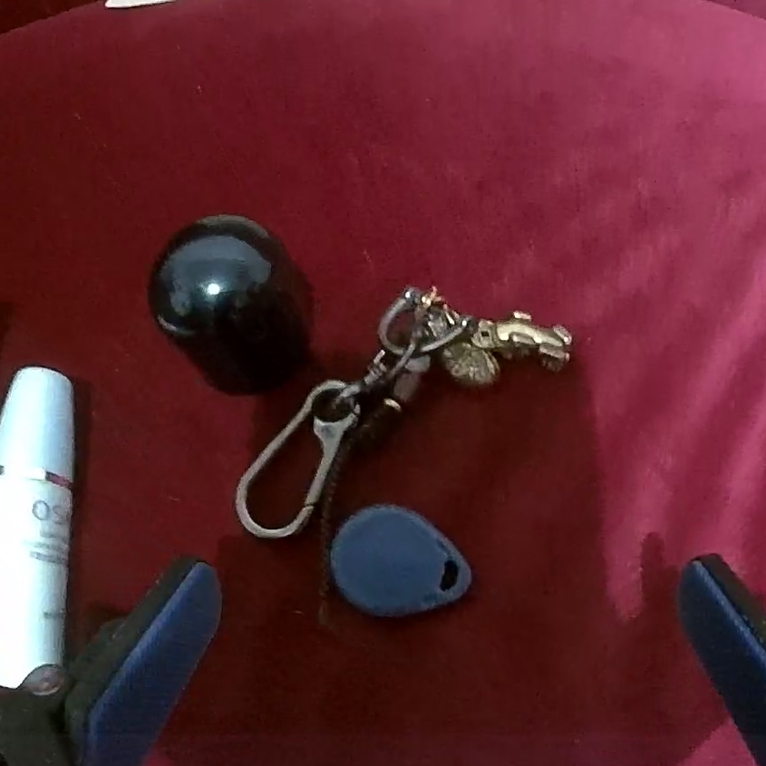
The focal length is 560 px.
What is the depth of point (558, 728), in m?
0.12
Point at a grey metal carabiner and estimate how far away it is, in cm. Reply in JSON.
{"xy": [291, 469], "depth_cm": 13.8}
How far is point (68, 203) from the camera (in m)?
0.17
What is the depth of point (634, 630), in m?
0.12
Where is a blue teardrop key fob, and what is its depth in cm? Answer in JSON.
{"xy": [400, 559], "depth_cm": 12.6}
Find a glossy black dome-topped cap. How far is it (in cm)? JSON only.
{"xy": [232, 315], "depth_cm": 12.0}
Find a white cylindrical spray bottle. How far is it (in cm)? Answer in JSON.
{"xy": [30, 514], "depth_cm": 10.8}
